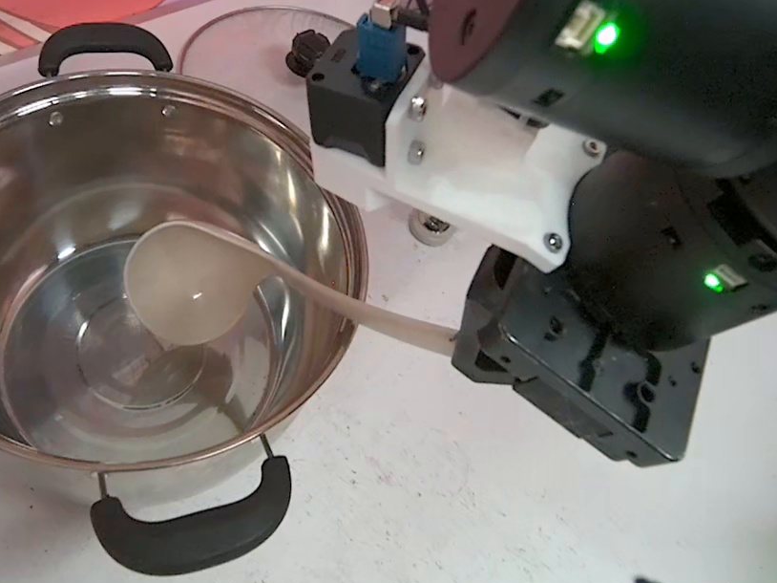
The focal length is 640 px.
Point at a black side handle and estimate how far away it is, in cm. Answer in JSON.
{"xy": [85, 37], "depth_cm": 42.6}
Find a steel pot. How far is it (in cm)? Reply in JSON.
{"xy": [28, 197], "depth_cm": 41.3}
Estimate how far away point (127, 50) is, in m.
0.445
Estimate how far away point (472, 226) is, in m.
0.197
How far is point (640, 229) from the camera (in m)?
0.169
